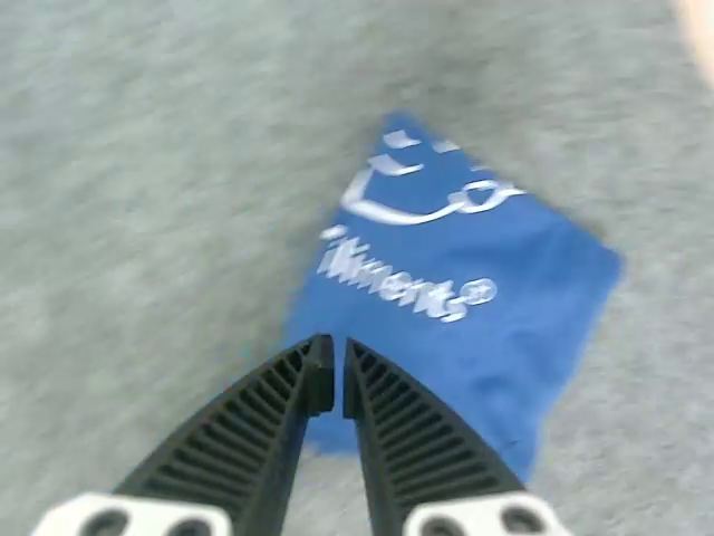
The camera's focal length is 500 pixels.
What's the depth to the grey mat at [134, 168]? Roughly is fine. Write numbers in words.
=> Twenty-five centimetres
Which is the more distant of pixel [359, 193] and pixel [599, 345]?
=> Pixel [599, 345]
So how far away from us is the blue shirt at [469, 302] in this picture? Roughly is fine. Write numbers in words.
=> Twenty-six centimetres
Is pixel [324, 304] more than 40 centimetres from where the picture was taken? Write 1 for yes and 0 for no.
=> 0
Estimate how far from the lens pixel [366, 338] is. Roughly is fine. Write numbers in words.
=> Twenty-five centimetres
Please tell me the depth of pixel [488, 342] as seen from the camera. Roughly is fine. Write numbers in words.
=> Twenty-six centimetres
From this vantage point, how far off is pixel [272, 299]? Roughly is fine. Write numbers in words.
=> Twenty-six centimetres
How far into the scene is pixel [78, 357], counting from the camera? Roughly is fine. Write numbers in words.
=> Twenty-five centimetres
